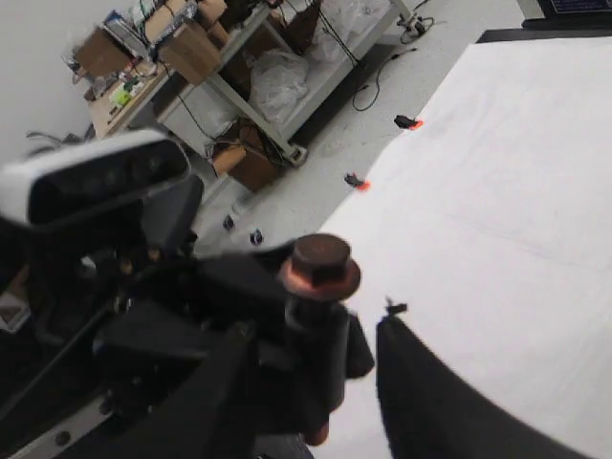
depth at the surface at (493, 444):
6.7 cm
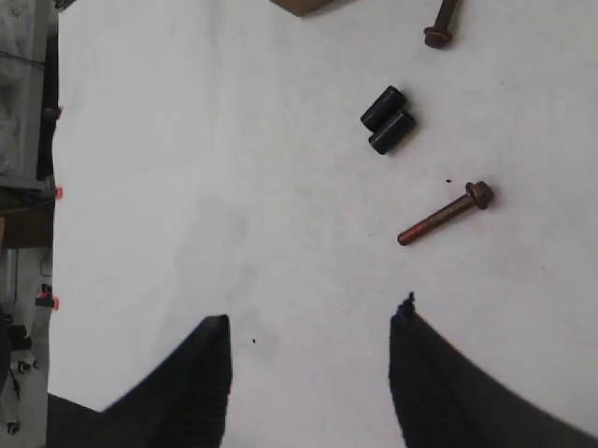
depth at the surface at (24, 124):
243.6 cm
